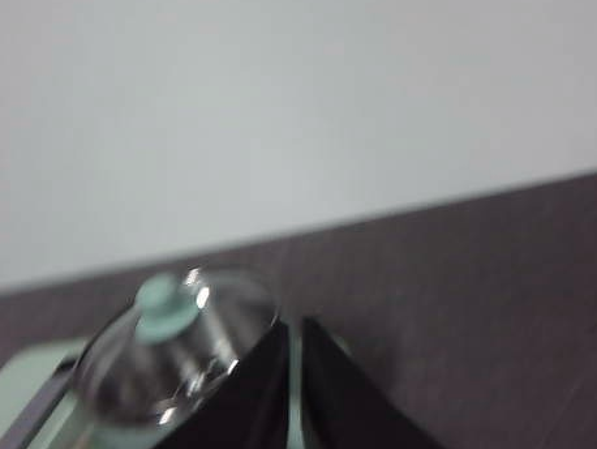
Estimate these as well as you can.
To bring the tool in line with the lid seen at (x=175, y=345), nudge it left.
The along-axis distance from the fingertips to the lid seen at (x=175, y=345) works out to 22.9 cm.
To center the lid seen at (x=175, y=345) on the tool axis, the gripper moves 7.9 cm to the left and 16.3 cm down.
